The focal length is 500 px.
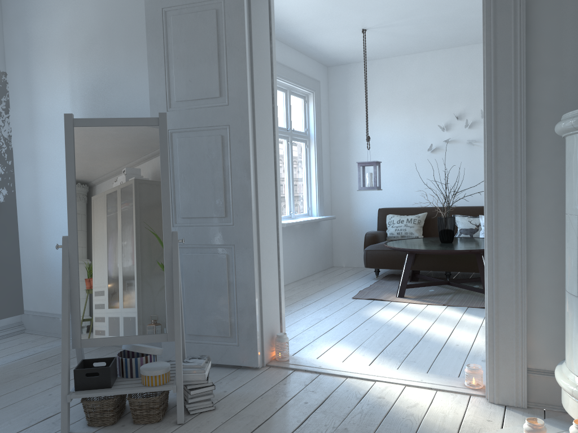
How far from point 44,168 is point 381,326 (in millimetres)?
2913

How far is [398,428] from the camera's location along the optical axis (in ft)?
7.36

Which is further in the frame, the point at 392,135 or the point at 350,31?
the point at 392,135

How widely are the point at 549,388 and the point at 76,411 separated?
2328 millimetres

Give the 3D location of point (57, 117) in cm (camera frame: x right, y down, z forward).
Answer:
(-175, -82, 380)

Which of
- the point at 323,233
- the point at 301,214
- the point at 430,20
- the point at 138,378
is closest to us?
the point at 138,378

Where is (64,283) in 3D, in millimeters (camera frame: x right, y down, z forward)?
(-1072, 275, 2385)

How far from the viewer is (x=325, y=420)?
92.5 inches

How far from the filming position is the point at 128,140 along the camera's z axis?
2.48 meters

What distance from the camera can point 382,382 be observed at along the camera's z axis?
9.11 ft

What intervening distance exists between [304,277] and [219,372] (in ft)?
11.0

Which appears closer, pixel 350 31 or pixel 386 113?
pixel 350 31

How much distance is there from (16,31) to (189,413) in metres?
3.31

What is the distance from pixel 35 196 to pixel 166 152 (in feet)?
6.72

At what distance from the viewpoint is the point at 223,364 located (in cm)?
310

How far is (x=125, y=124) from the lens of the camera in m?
2.48

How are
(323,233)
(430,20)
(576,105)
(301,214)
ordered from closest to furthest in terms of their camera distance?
1. (576,105)
2. (430,20)
3. (301,214)
4. (323,233)

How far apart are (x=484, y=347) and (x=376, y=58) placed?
448 cm

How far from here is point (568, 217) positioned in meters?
2.01

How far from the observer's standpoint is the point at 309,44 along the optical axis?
5.89 metres

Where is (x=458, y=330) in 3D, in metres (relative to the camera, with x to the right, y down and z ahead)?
(1.27, 0.78, 3.76)

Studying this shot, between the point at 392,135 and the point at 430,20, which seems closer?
the point at 430,20

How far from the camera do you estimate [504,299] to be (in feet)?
7.90
